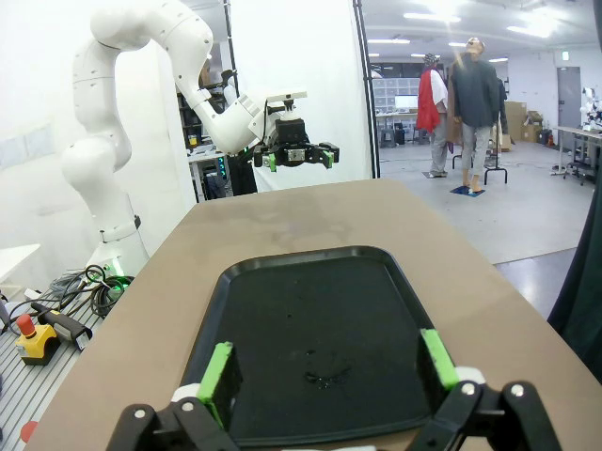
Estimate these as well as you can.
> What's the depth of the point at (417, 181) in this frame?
Roughly 4.139 m
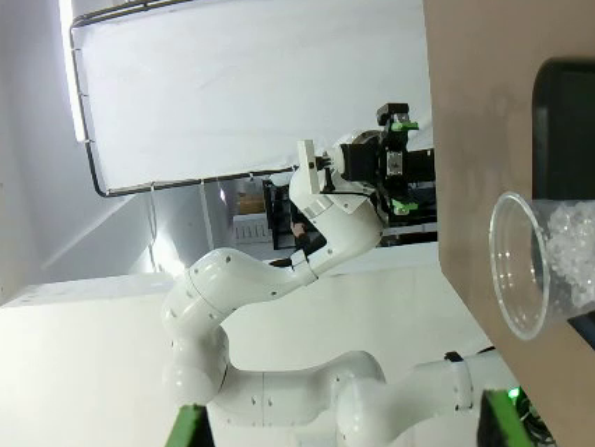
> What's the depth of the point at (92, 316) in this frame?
Roughly 1.987 m
